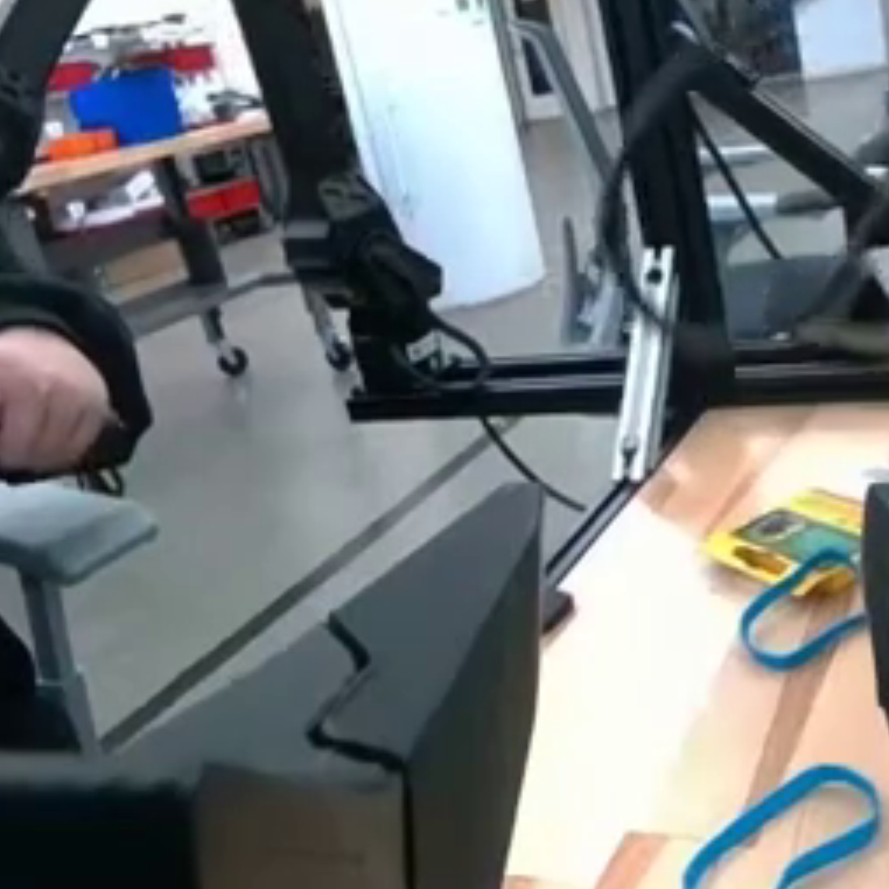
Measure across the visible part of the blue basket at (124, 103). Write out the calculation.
True size ≈ 33.2 cm
Edges: (77, 122), (172, 98)
Size in the image = √((172 - 77)² + (122 - 98)²) = 98 px
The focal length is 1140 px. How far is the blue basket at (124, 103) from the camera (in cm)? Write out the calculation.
Depth = focal length × true size / size in the image = 1140 × 33.2 / 98 = 386.2 cm
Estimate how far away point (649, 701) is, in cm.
43.1
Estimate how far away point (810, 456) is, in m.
0.62
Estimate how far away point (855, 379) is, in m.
0.69
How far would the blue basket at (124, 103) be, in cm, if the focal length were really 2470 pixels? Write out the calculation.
Depth = focal length × true size / size in the image = 2470 × 33.2 / 98 = 836.8 cm
